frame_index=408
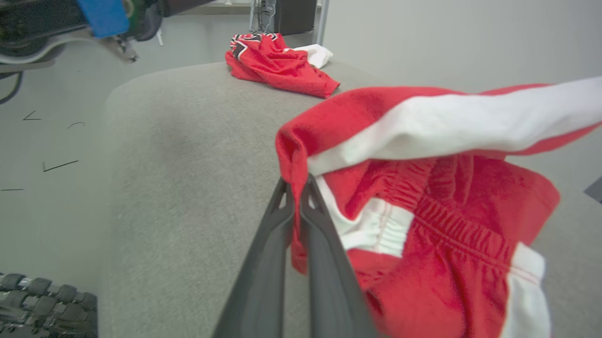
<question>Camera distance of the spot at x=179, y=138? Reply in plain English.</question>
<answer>I'd say 24.7cm.</answer>
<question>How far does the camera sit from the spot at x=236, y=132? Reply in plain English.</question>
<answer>Estimated at 26.0cm.</answer>
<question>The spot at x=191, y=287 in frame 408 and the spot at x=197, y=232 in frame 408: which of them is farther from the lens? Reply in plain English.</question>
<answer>I think the spot at x=197, y=232 in frame 408.</answer>
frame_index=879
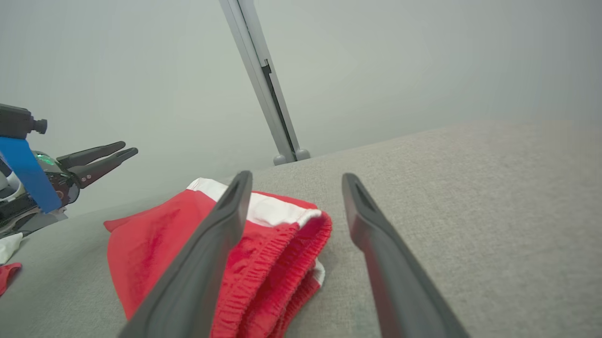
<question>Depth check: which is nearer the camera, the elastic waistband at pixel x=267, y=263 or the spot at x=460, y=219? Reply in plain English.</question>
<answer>Going with the elastic waistband at pixel x=267, y=263.</answer>
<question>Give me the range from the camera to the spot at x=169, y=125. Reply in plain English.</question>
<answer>Looks like 65.0cm.</answer>
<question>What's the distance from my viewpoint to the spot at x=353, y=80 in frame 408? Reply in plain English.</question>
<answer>Maybe 43.2cm.</answer>
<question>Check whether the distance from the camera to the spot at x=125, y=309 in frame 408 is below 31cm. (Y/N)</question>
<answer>Y.</answer>
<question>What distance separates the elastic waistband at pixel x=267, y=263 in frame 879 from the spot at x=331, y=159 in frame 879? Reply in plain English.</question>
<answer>Close to 22.0cm.</answer>
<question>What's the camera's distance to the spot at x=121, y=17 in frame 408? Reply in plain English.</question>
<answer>12.6cm.</answer>
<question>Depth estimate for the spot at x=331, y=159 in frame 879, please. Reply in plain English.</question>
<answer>Close to 34.2cm.</answer>
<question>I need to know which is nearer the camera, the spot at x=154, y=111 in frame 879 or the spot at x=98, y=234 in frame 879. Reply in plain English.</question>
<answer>Should be the spot at x=98, y=234 in frame 879.</answer>
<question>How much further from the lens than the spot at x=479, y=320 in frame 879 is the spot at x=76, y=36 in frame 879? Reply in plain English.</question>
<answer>By about 41.4cm.</answer>
